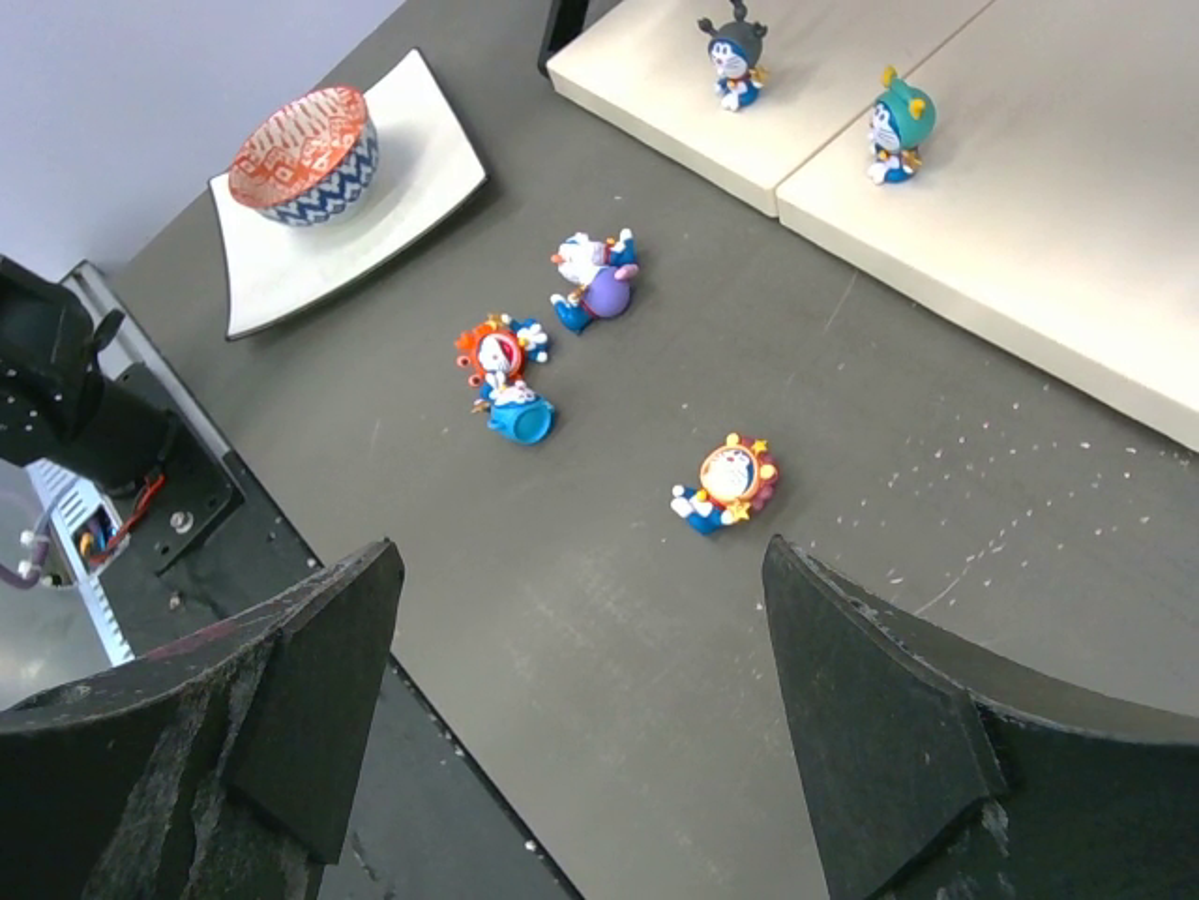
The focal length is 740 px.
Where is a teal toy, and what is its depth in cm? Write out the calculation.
Position in the image: (905, 113)
Edges: (883, 181), (912, 89)
Apparent size = √((912 - 883)² + (181 - 89)²) = 96 px
Physical size ≈ 4.5 cm
Distance = focal length · physical size / apparent size = 740 · 4.5 / 96 = 34.7 cm
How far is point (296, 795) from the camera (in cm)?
9.7
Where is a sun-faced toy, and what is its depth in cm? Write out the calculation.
Position in the image: (739, 473)
Edges: (690, 523), (767, 451)
Apparent size = √((767 - 690)² + (523 - 451)²) = 105 px
Physical size ≈ 4.7 cm
Distance = focal length · physical size / apparent size = 740 · 4.7 / 105 = 33.1 cm
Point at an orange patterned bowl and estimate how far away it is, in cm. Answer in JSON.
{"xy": [289, 158], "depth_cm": 56.0}
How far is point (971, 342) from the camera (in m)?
0.338
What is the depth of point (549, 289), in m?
0.450
